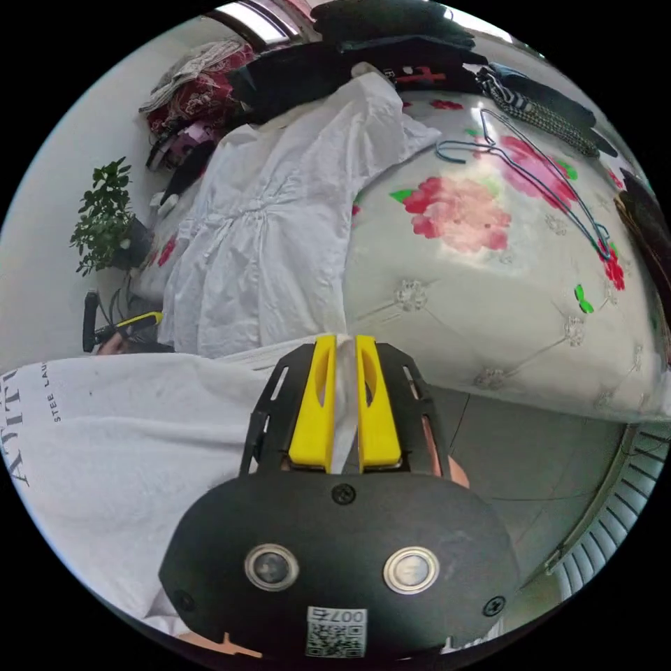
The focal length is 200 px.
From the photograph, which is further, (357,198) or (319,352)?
(357,198)

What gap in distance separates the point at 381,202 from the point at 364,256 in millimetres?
84

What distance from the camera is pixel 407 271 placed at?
0.176 m

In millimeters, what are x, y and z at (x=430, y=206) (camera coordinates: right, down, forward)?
(107, -155, 178)

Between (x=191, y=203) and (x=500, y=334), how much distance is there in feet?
2.622

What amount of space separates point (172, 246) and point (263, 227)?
0.420 meters

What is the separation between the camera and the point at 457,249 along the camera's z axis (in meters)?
0.162

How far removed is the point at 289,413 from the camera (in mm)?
72

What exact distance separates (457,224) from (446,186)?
6.4cm

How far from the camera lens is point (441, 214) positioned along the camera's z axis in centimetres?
17.2

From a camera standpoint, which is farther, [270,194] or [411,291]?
[270,194]

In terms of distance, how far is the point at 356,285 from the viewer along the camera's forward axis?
19.2 centimetres

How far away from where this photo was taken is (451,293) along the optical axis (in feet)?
0.523

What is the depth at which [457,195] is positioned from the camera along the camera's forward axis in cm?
16.7

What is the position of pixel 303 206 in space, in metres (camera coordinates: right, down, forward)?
(-0.047, -0.194, 0.239)

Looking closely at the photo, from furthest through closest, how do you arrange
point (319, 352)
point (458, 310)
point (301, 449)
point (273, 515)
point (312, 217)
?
point (312, 217)
point (458, 310)
point (319, 352)
point (301, 449)
point (273, 515)

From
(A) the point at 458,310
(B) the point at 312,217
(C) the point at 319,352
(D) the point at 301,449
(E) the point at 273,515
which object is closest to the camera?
(E) the point at 273,515

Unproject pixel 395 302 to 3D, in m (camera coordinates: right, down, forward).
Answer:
(0.055, -0.038, 0.177)

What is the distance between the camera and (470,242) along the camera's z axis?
0.517 ft

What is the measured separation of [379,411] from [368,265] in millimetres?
158

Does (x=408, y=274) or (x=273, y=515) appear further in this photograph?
(x=408, y=274)

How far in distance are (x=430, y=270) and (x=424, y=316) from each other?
0.046 metres

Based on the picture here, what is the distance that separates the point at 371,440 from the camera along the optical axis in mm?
63
